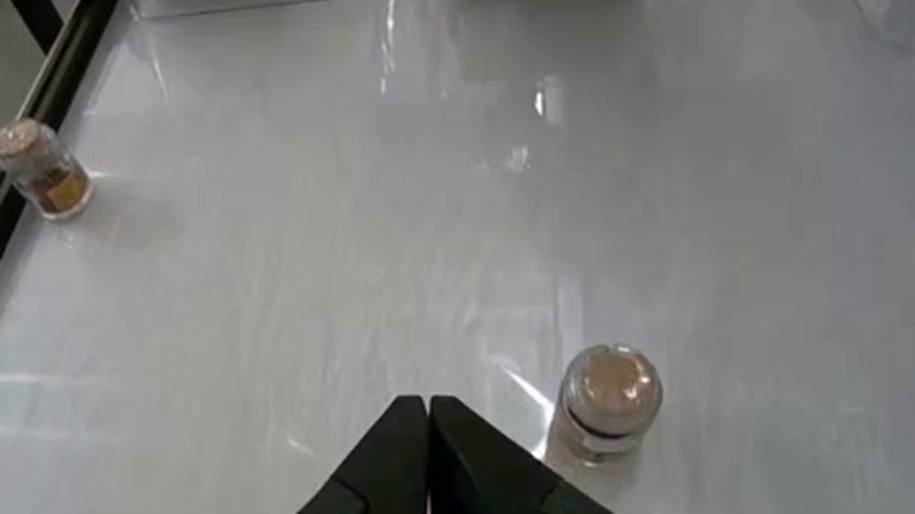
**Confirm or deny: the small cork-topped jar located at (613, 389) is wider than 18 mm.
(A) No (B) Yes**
(B)

